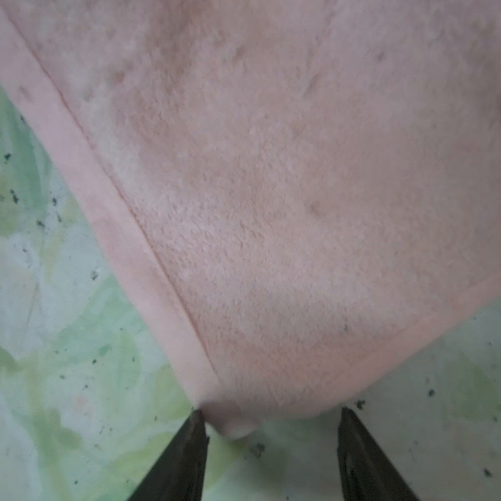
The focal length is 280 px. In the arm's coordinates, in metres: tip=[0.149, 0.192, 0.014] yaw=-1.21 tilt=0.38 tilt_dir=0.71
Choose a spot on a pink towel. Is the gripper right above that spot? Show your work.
Pink towel: at (328, 168)
Going straight down, the gripper lands at: (271, 413)
Gap right in the image ≈ 0.018 m
Gap up in the image ≈ 0.080 m
Image right, in the arm's axes = (cos(yaw), sin(yaw)) = (cos(-1.21), sin(-1.21)) = (0.353, -0.936)
Image up, in the arm's axes = (-sin(yaw), cos(yaw)) = (0.936, 0.353)
Move = gap right × image right + gap up × image up = 0.018 × (0.353, -0.936) + 0.080 × (0.936, 0.353) = (0.081, 0.011) m
Goal = tip + move = (0.149, 0.192) + (0.081, 0.011) = (0.230, 0.203) m
Length of the move = √(0.081² + 0.011²) = 0.082 m
Lined up (within 0.02 m)? 0.082 ≥ 0.02, so no
